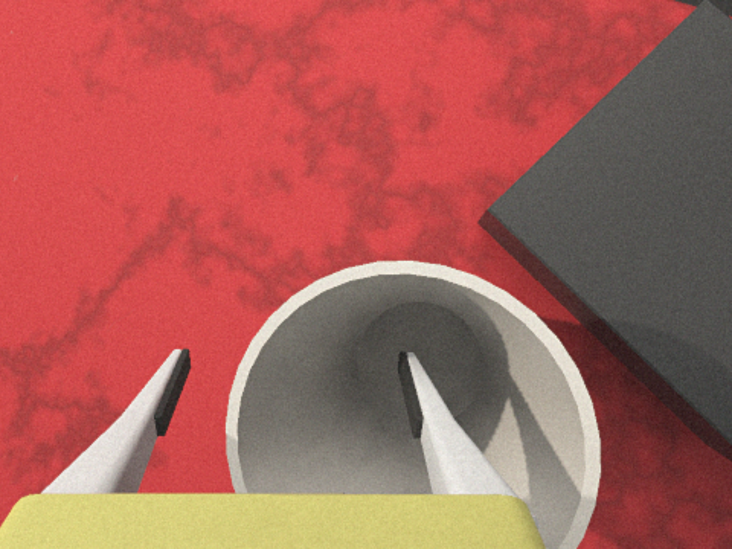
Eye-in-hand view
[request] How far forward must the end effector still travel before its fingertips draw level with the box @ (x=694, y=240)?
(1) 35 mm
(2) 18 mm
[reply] 2
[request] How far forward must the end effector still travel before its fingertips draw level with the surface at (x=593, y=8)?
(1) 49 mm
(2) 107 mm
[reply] 2
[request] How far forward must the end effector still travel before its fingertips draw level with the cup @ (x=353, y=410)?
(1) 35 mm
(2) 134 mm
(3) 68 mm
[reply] 1
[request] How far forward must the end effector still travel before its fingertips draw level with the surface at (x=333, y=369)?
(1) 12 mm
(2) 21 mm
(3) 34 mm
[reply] 3
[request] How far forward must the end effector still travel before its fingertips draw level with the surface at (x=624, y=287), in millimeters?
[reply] 16 mm
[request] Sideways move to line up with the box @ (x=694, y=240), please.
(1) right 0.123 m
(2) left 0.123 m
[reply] 1
